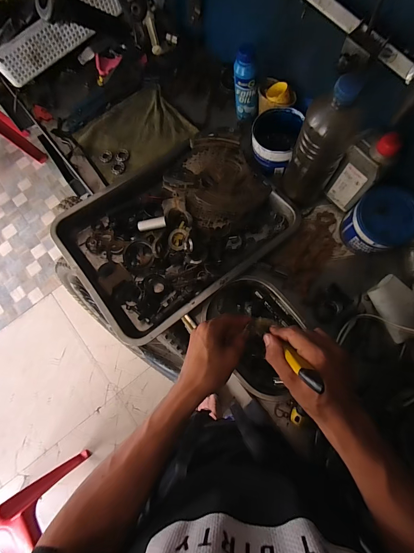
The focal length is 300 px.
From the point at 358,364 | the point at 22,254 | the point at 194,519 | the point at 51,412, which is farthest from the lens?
the point at 22,254

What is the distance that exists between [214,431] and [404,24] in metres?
0.63

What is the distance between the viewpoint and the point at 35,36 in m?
0.60

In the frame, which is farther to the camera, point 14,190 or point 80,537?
point 14,190

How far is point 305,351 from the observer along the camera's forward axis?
1.190 feet

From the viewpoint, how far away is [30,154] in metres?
1.61

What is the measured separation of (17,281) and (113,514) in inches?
57.51

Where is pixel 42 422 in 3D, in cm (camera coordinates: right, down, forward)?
(-73.4, 65.1, 132.5)

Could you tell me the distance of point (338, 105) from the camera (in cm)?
36.6

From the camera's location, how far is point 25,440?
130.3cm

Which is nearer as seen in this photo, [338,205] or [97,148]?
[338,205]

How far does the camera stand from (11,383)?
1.38m

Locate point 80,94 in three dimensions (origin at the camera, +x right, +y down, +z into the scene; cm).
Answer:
(-29.8, -43.0, 70.5)

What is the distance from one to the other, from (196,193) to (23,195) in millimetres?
1498

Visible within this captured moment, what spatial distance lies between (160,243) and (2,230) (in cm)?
142.5

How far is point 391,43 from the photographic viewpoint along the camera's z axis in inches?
14.61

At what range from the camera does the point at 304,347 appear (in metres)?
0.36

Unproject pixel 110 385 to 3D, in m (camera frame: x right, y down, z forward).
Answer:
(-0.440, 0.497, 1.355)

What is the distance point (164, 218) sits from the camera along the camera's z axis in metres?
0.56

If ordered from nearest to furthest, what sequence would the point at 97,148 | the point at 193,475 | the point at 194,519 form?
the point at 194,519
the point at 193,475
the point at 97,148

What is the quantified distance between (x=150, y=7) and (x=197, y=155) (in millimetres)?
461

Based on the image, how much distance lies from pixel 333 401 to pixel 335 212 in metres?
0.38

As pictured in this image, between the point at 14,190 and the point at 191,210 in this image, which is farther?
the point at 14,190
